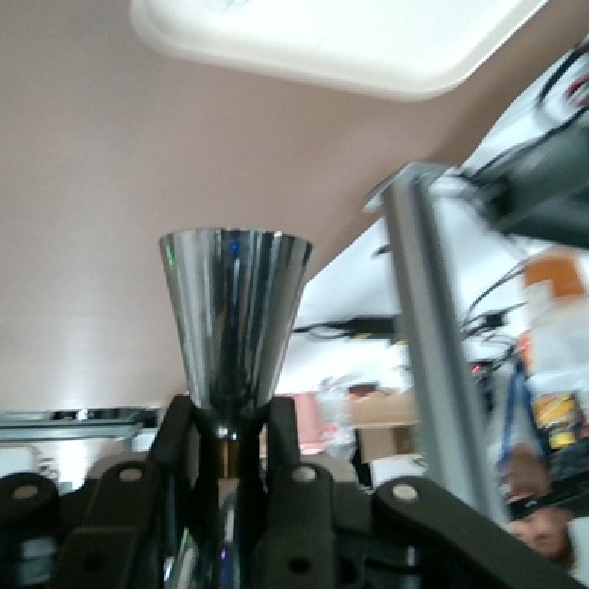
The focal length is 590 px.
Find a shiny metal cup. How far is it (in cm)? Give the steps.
Position in the image: (235, 277)
Endpoints: (235, 230), (235, 439)
Size in pixels = 439 - 230 = 209 px
Actual size ≈ 5.0 cm
Depth = focal length * actual size / size in pixels = 590 * 5.0 / 209 = 14.1 cm
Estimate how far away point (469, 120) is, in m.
0.459
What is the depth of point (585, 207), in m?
0.513
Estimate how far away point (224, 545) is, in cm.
13.0
